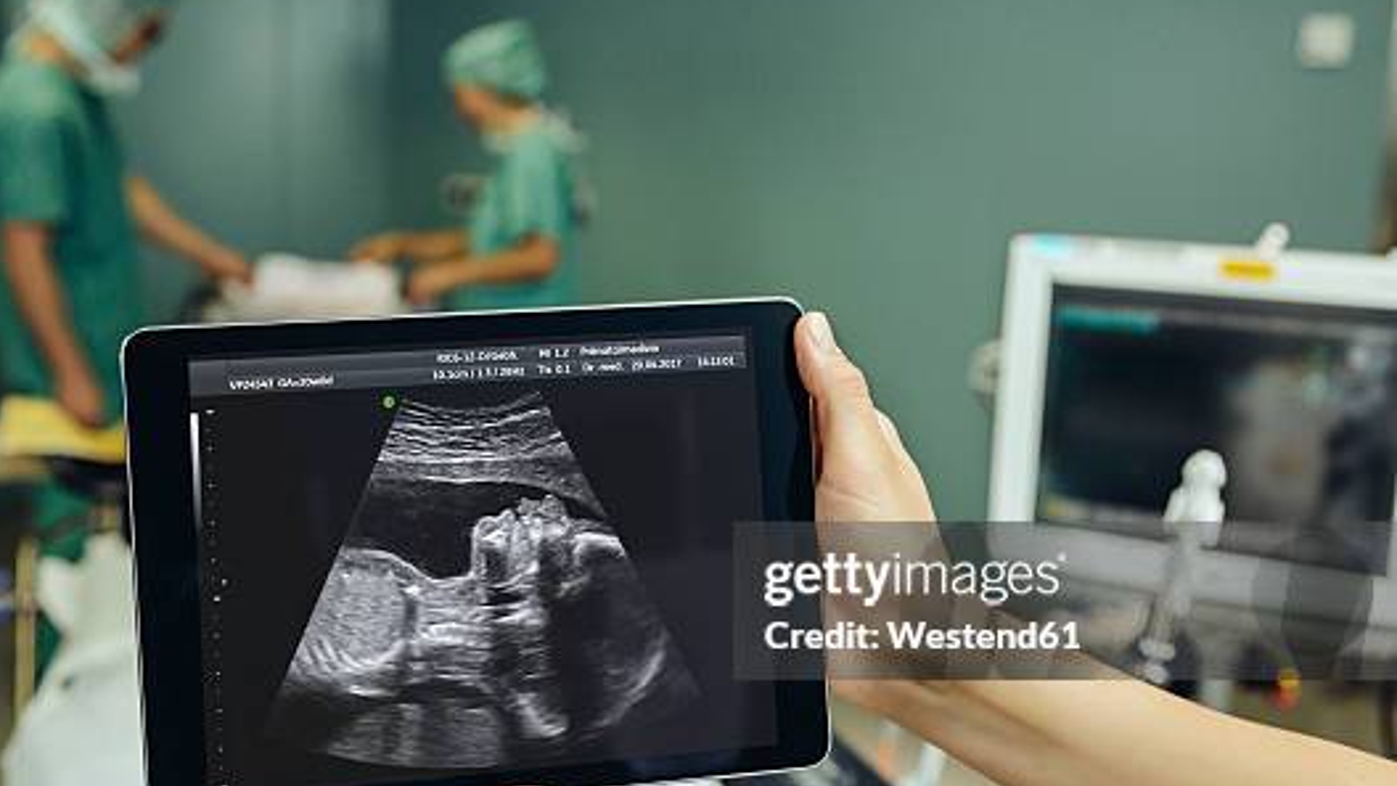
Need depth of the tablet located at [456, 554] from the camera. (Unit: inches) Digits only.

32.4

